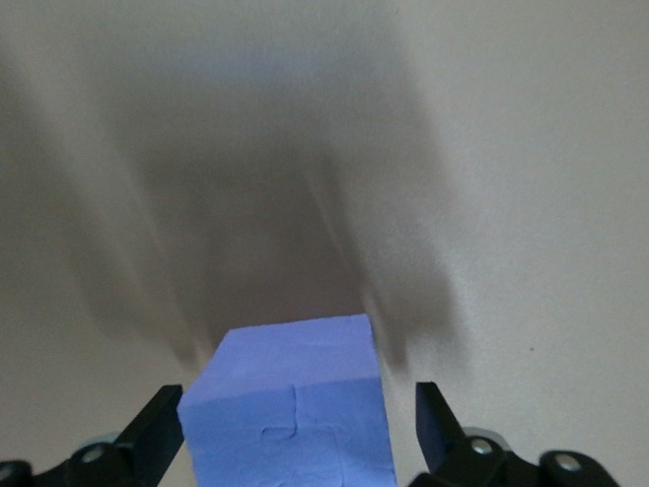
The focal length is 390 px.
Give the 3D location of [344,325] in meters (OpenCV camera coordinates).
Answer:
(0.007, 0.032, 0.156)

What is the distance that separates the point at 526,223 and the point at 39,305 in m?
0.212

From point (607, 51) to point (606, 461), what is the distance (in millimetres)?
172

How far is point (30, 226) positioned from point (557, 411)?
241 millimetres

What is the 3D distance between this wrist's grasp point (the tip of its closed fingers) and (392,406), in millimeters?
42

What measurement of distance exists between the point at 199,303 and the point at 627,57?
0.194 metres

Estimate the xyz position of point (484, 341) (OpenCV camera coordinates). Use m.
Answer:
(0.067, 0.041, 0.166)

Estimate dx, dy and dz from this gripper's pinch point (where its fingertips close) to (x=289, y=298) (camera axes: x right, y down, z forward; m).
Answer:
(-0.005, -0.037, 0.003)

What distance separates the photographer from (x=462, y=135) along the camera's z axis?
15.3 cm

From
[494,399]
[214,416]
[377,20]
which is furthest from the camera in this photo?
[494,399]

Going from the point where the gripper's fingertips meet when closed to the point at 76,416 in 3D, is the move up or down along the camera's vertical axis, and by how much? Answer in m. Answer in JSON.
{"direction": "down", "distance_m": 0.020}

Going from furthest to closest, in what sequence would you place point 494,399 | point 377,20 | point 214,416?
point 494,399, point 377,20, point 214,416

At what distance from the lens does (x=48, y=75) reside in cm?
15.6

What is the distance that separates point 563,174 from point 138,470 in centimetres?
17.9

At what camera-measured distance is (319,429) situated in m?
0.108

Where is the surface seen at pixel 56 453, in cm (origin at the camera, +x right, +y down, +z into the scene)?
(-12.8, 9.8, 18.4)

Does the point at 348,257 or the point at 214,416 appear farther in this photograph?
the point at 348,257

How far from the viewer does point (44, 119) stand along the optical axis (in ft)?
0.522

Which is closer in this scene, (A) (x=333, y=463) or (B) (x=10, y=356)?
(A) (x=333, y=463)

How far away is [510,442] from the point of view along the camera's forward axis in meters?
0.173

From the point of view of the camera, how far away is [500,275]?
0.529 feet

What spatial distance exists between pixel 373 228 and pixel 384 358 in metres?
0.057

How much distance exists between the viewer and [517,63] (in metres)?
0.148

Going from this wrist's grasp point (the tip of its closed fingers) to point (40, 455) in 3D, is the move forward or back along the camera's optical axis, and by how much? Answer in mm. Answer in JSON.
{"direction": "forward", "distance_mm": 21}

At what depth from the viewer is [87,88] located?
156mm

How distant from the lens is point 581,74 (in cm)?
14.8

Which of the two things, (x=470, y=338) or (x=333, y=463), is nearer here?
(x=333, y=463)
